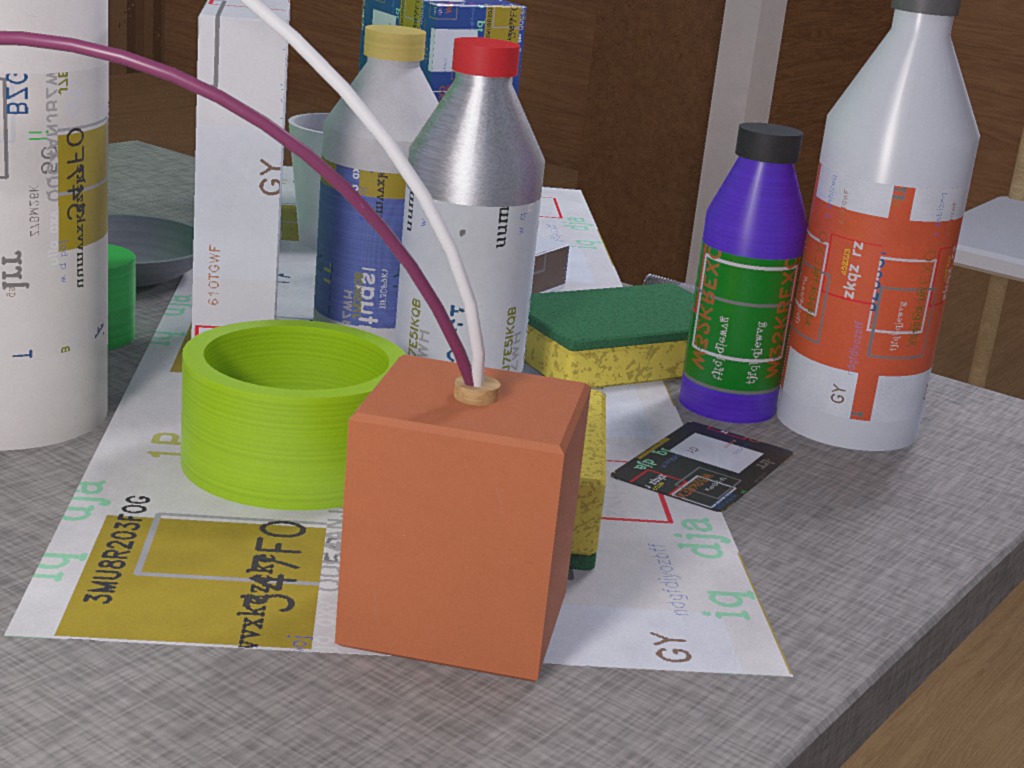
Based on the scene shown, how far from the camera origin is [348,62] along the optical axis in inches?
189.81

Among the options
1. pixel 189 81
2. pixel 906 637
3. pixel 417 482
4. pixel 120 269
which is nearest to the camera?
pixel 189 81

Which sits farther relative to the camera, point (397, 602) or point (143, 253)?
point (143, 253)

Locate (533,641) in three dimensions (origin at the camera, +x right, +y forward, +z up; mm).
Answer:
(7, 481, -83)

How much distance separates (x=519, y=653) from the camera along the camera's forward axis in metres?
0.483

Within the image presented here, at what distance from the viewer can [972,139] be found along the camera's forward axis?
0.667 meters

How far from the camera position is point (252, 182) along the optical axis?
0.648 metres

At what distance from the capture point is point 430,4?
2.923 feet

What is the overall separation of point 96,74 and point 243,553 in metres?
0.202

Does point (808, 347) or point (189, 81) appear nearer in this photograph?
point (189, 81)

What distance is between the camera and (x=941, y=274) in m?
0.686

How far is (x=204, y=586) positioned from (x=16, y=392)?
0.142 meters

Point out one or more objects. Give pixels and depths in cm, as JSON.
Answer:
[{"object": "card", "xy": [703, 466], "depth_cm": 66.8}]

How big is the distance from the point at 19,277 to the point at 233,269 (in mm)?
100

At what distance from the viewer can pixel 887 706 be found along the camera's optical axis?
1.756 feet

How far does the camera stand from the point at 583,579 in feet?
1.831

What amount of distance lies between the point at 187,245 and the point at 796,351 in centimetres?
36.6

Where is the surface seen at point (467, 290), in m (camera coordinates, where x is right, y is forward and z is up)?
(-0.014, 0.466, 0.029)
